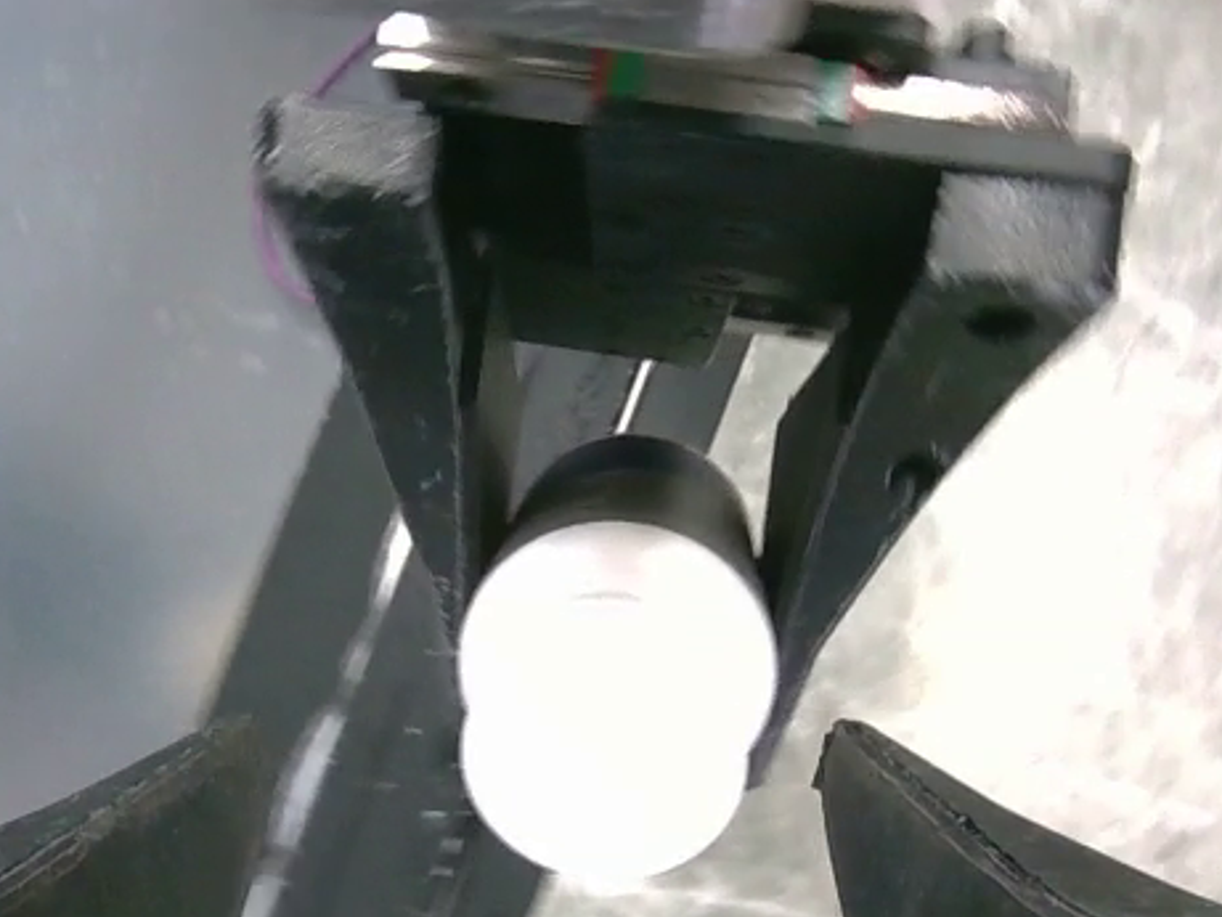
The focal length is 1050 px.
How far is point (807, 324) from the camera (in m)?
0.20
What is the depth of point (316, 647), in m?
0.42
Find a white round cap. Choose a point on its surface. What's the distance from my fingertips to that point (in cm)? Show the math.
Where the fingertips would meet: at (542, 744), depth ≈ 14.9 cm
White round cap: at (616, 645), depth ≈ 13.8 cm
Ahead = object depth - fingertip depth = 13.8 - 14.9 = -1.1 cm
Right of the fingertips ≈ 1.0 cm
Down from the fingertips ≈ -1.4 cm
Distance = √(ahead² + right² + down²) = √((-1.1)² + 1.0² + (-1.4)²) = 2.0 cm
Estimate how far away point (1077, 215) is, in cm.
11.1
